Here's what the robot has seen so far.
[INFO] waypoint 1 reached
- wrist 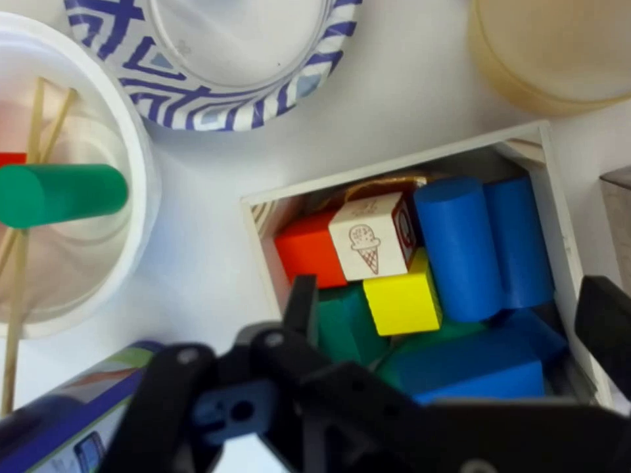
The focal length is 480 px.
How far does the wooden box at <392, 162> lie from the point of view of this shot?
233 mm
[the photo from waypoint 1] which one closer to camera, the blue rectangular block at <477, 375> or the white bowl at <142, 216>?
the blue rectangular block
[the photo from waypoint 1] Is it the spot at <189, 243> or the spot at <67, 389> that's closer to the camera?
the spot at <67, 389>
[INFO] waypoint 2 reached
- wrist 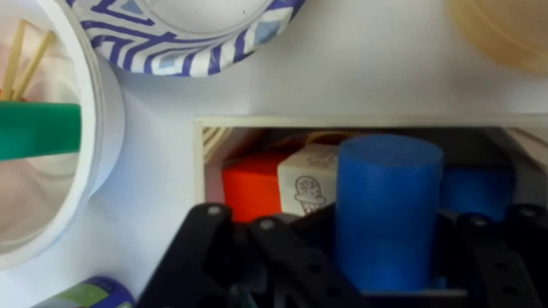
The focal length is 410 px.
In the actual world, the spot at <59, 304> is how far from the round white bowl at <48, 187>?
74 mm
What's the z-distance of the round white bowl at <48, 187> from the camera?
256 mm
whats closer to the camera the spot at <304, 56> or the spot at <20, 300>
the spot at <304, 56>
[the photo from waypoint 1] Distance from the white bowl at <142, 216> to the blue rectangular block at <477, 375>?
162 mm
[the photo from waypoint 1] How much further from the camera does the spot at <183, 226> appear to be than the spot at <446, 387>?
99 mm
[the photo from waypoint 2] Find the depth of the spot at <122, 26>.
215 mm
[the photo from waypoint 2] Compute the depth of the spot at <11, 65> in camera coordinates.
230 mm
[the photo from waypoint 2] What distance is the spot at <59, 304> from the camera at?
220 mm
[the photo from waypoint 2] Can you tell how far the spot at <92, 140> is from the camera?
182 mm
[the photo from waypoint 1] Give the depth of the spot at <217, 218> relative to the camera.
284 mm
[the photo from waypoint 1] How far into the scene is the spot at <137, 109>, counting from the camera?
247 mm
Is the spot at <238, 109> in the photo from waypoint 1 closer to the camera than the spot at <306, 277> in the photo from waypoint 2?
no
